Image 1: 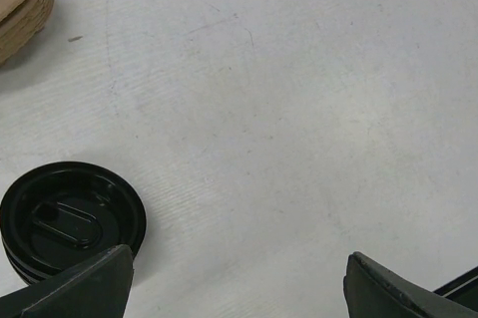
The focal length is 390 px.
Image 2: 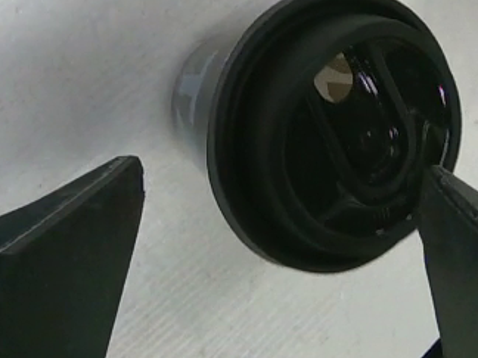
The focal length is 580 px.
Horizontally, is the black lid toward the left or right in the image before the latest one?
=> Left.
